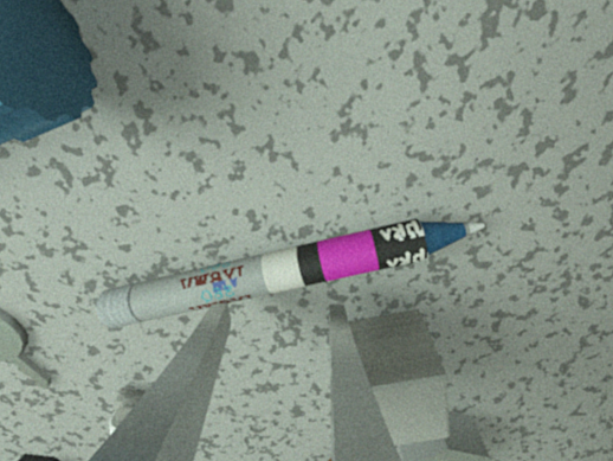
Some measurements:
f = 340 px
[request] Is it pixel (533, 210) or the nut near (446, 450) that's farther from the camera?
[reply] nut near (446, 450)
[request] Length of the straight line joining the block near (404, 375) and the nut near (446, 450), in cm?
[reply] 7
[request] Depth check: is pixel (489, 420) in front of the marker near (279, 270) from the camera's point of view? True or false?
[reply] False.
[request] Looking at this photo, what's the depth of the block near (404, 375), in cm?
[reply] 11
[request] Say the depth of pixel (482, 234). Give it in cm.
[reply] 12
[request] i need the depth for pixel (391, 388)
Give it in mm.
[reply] 106
